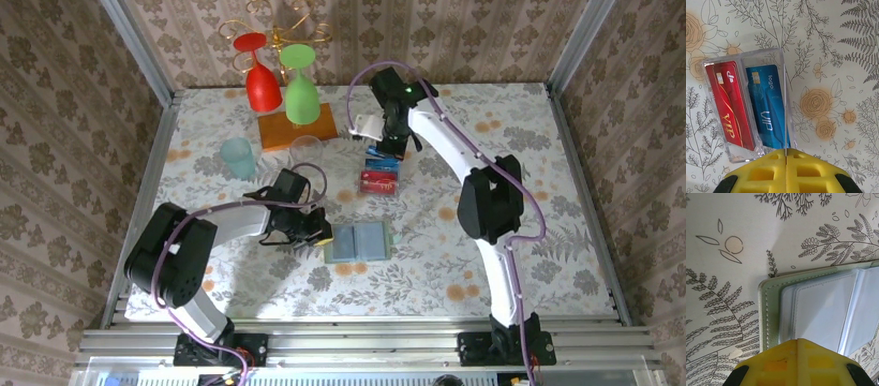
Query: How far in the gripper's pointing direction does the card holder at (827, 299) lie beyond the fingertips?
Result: In the gripper's forward direction, the gap from the tips to the card holder at (827, 299) measures 22 millimetres.
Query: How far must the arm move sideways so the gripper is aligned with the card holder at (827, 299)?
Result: The off-center distance of the card holder at (827, 299) from the gripper centerline is 20 millimetres right.
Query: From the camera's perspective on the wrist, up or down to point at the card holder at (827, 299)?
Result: Seen from the hand camera, aiming at the card holder at (827, 299) calls for a shift up.
